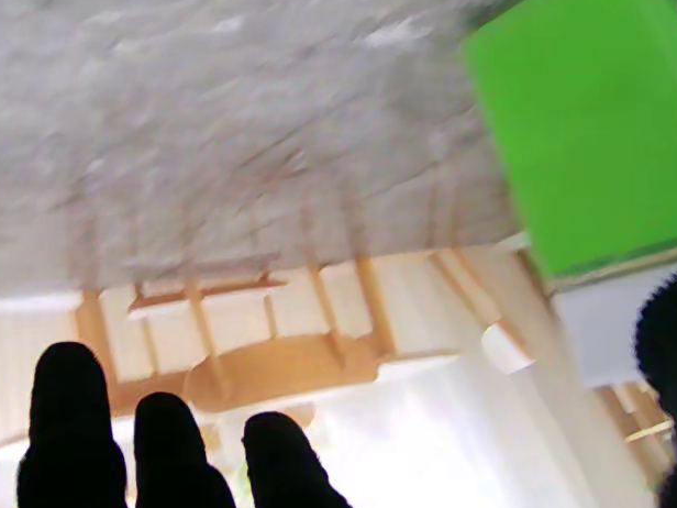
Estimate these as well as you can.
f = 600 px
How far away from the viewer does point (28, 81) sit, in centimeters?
19.3 cm.
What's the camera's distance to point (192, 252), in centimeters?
46.2 cm.
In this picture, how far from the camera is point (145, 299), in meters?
0.532 m.
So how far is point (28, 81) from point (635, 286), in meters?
0.207 m.
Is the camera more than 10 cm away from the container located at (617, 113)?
Yes.
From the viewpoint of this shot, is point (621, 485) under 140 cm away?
Yes.
